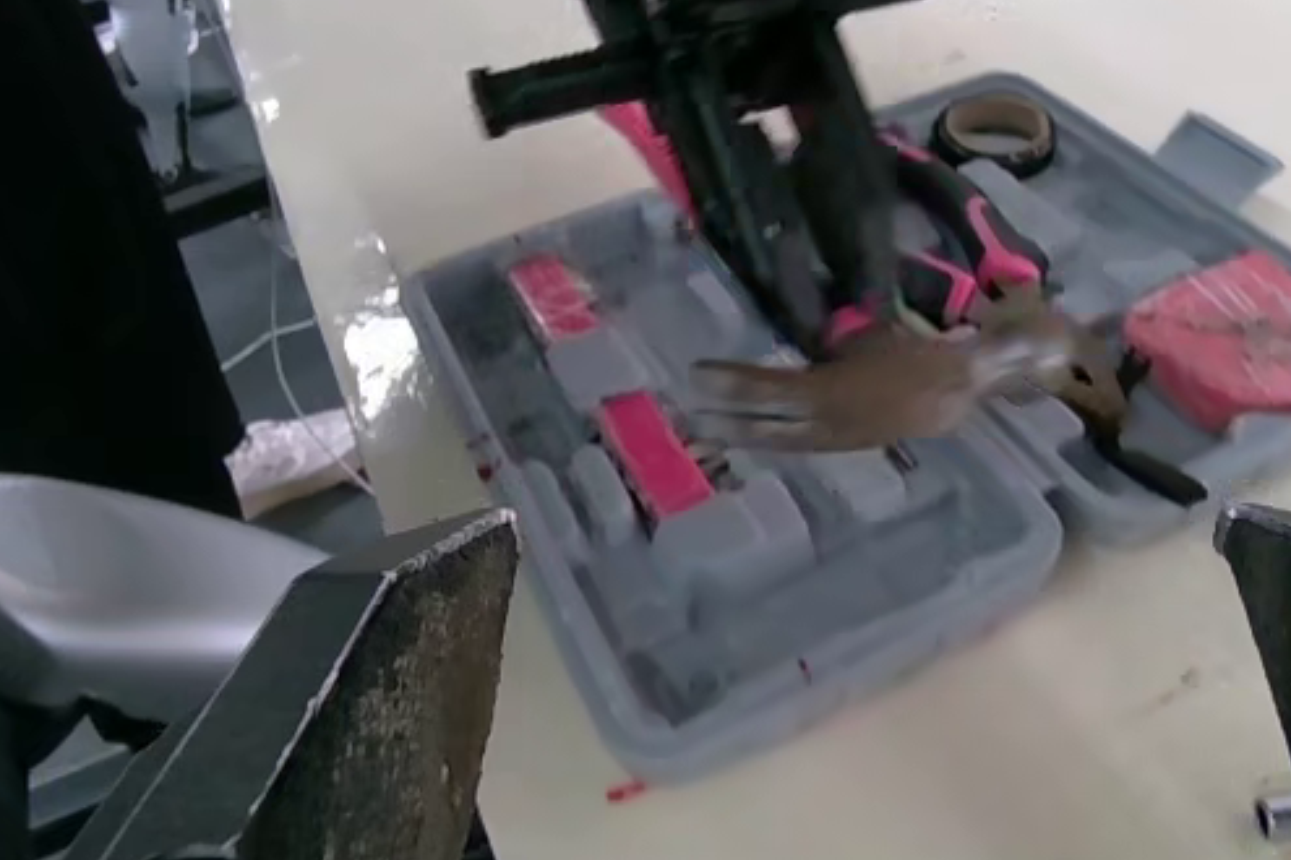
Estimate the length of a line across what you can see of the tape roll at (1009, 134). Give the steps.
Actual span ≈ 4.4 cm
Endpoints: (934, 120), (1054, 143)
Span in the image = √((1054 - 934)² + (143 - 120)²) = 122 px
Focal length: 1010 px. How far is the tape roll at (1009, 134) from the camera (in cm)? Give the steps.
Distance from the camera = focal length × actual span / span in the image = 1010 × 4.4 / 122 = 36.4 cm
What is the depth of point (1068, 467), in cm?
25.9
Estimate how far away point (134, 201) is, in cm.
90.6
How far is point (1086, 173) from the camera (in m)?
0.356
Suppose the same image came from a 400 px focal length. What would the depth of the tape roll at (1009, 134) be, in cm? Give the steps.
Distance from the camera = focal length × actual span / span in the image = 400 × 4.4 / 122 = 14.4 cm
